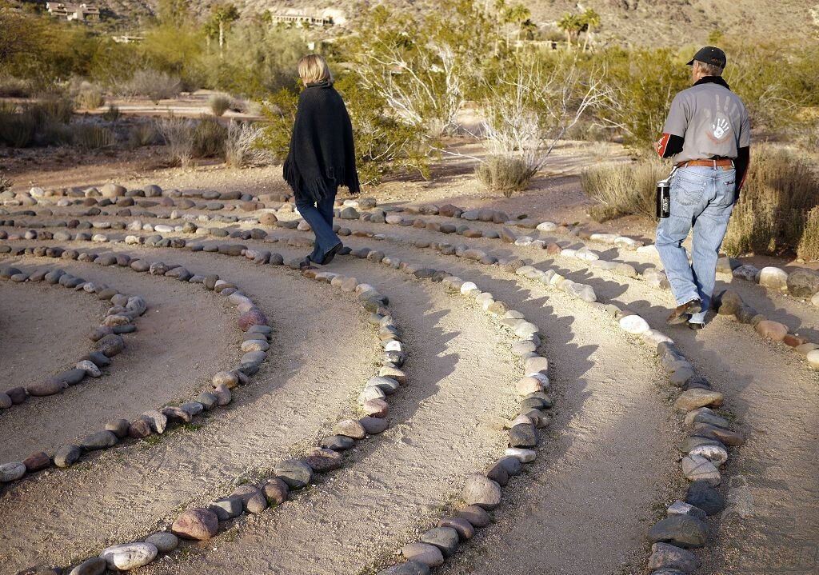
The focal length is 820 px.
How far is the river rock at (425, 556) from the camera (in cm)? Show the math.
Opposite edges: (402, 547), (444, 561)
Actual span ≈ 17.4 cm
Span in pixels = √((444 − 402)² + (561 − 547)²) = 44 px
Depth = focal length × actual span ÷ span in pixels = 820 × 17.4 ÷ 44 = 324.3 cm
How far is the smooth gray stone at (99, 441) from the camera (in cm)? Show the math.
Opposite edges: (80, 444), (118, 438)
Actual span ≈ 19.7 cm
Span in pixels = √((118 − 80)² + (444 − 438)²) = 38 px
Depth = focal length × actual span ÷ span in pixels = 820 × 19.7 ÷ 38 = 425.1 cm
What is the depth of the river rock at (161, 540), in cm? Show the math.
Opposite edges: (144, 542), (178, 542)
Actual span ≈ 13.7 cm
Span in pixels = 178 − 144 = 34 px
Depth = focal length × actual span ÷ span in pixels = 820 × 13.7 ÷ 34 = 330.4 cm
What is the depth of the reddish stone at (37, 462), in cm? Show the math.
Opposite edges: (25, 466), (50, 457)
Actual span ≈ 13.1 cm
Span in pixels = √((50 − 25)² + (466 − 457)²) = 27 px
Depth = focal length × actual span ÷ span in pixels = 820 × 13.1 ÷ 27 = 397.9 cm
